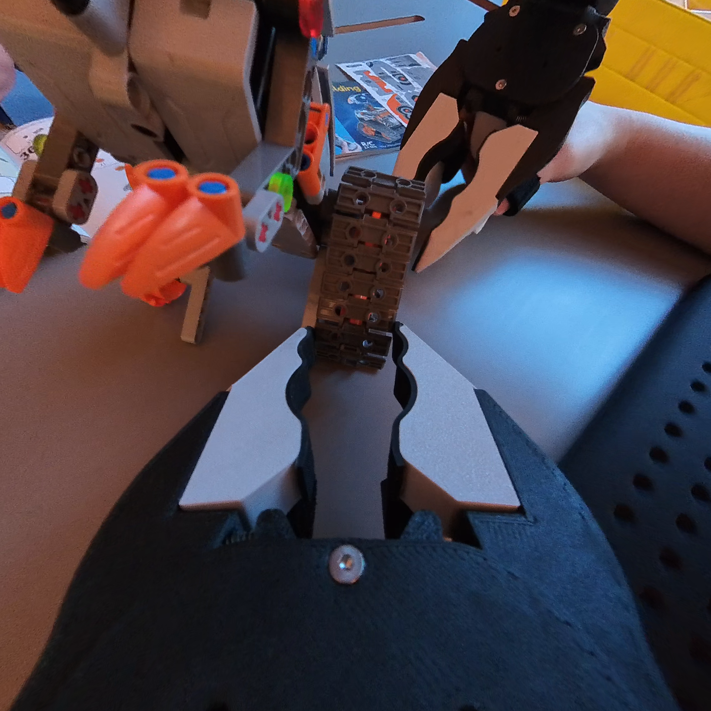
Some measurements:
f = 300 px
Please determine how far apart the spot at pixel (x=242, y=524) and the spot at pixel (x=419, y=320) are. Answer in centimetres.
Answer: About 16.7 cm apart.
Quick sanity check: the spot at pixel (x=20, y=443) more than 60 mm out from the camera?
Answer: yes
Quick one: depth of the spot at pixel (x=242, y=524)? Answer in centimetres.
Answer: I'd estimate 6.4 cm.
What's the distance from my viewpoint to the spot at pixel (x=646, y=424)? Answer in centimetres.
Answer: It's 16.8 cm away.
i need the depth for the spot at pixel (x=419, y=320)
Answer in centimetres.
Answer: That's 20.4 cm.
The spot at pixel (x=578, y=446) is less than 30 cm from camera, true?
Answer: yes
